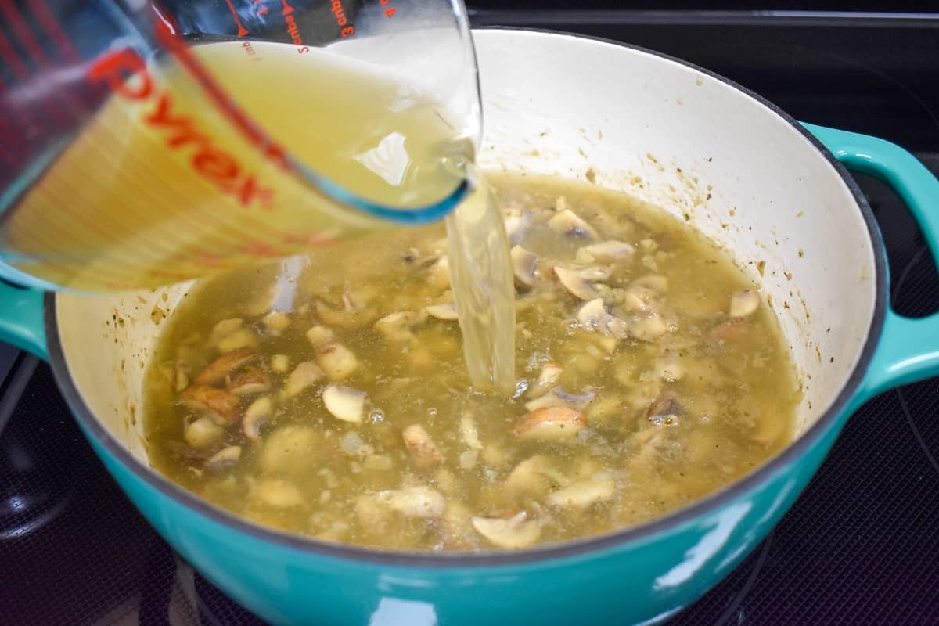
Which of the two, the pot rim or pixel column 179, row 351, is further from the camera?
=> pixel column 179, row 351
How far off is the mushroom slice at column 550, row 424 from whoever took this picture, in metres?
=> 0.548m
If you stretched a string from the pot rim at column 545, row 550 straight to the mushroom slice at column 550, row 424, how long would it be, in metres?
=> 0.146m
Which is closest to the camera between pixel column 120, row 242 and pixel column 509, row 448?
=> pixel column 120, row 242
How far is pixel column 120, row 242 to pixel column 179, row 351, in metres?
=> 0.158m
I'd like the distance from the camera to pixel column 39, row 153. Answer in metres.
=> 0.428m
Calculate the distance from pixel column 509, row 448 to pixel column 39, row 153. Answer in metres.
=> 0.217m
